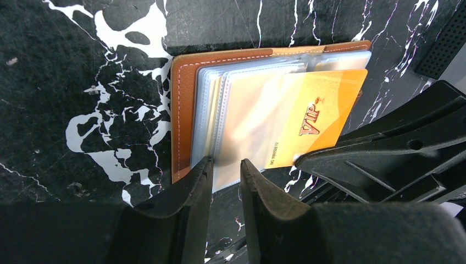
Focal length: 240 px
[request] How much do the fingers need to go left or right to get in line with the orange plastic card printed VIP @ column 313, row 115? Give it in millimeters. Reply in plain English.
[reply] The off-center distance of the orange plastic card printed VIP @ column 313, row 115 from the gripper centerline is 59 mm to the right.
[request] How far must the jaws travel forward to reach the level of the orange plastic card printed VIP @ column 313, row 115? Give it in millimeters. Reply in plain English.
[reply] Only counting the approach direction, the orange plastic card printed VIP @ column 313, row 115 is forward of the fingertip plane by 29 mm.
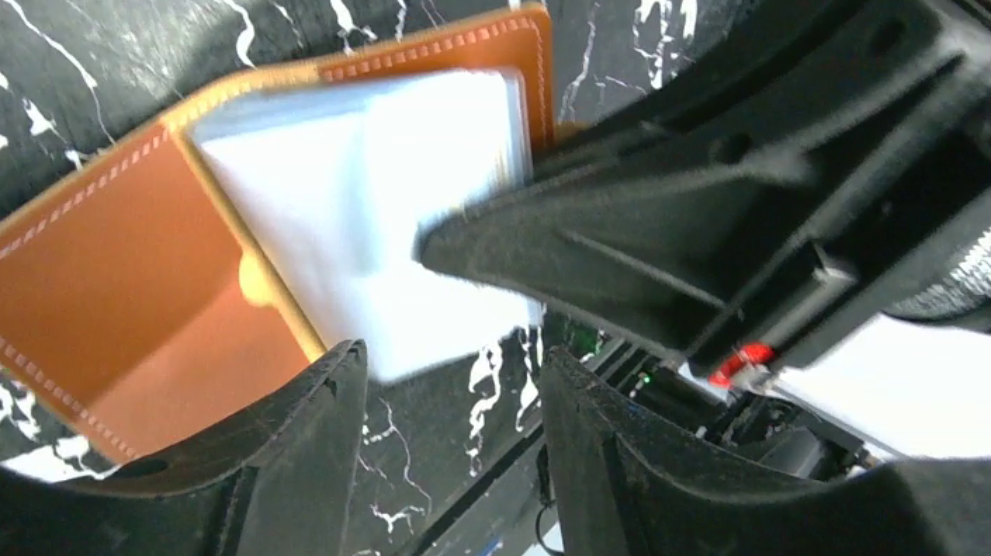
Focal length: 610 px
[request] How much do the fingers need to go left or right to get in line with the pale pocket leaves? Give it in millimeters. Reply in plain English.
[reply] The off-center distance of the pale pocket leaves from the gripper centerline is 20 mm to the left.
[request] How far must the jaws travel forward to reach the level of the pale pocket leaves? Give it in millimeters. Reply in plain English.
[reply] Only counting the approach direction, the pale pocket leaves is forward of the fingertip plane by 29 mm.
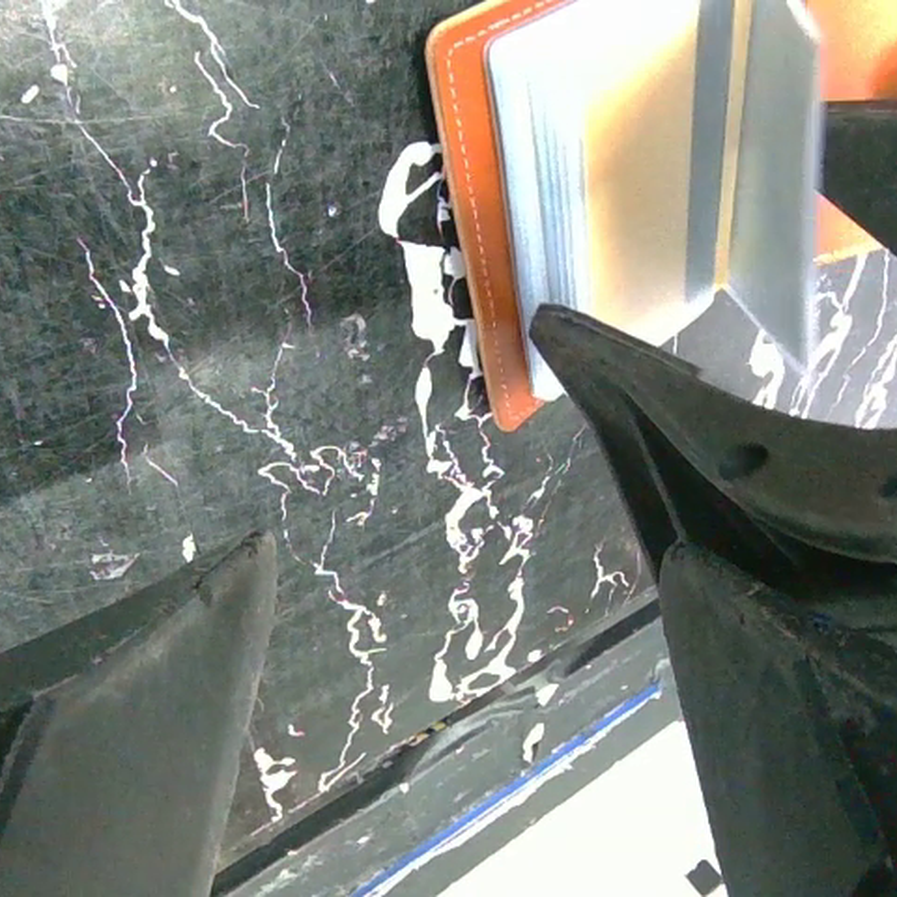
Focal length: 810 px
[request] How much do the fingers need to go left or right to get in line with the card holder @ column 597, row 170? Give it in millimeters. Reply in plain English.
[reply] The off-center distance of the card holder @ column 597, row 170 from the gripper centerline is 29 mm to the right.
[request] How far must the jaws travel forward to reach the level of the card holder @ column 597, row 170? Give it in millimeters. Reply in plain English.
[reply] Only counting the approach direction, the card holder @ column 597, row 170 is forward of the fingertip plane by 84 mm.
